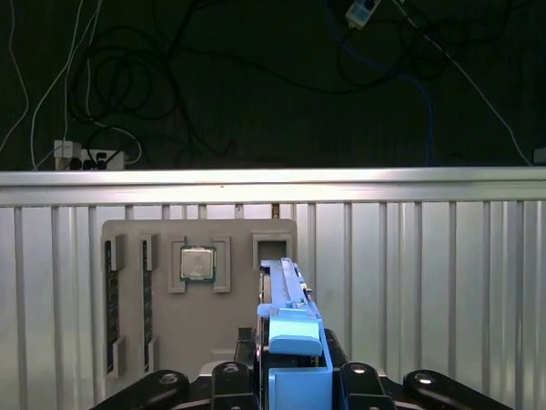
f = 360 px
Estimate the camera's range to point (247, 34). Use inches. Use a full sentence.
The depth of point (247, 34) is 48.2 in.
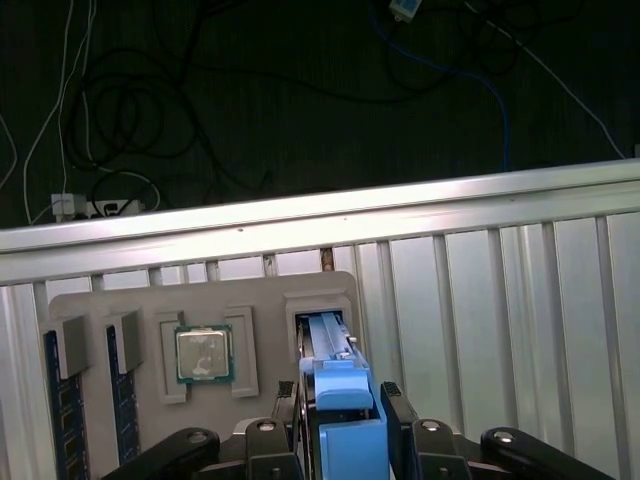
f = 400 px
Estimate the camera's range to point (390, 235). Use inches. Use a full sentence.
The depth of point (390, 235) is 10.9 in.
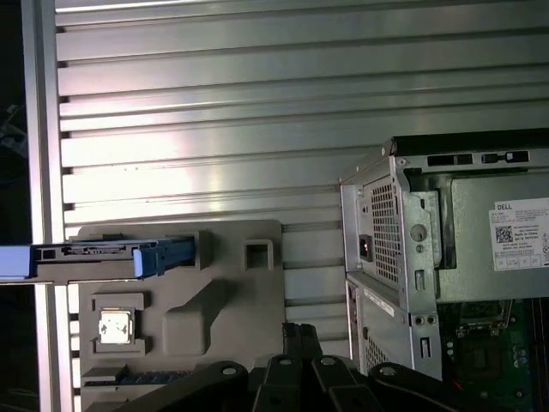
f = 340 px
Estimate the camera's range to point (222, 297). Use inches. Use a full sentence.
The depth of point (222, 297) is 13.6 in.
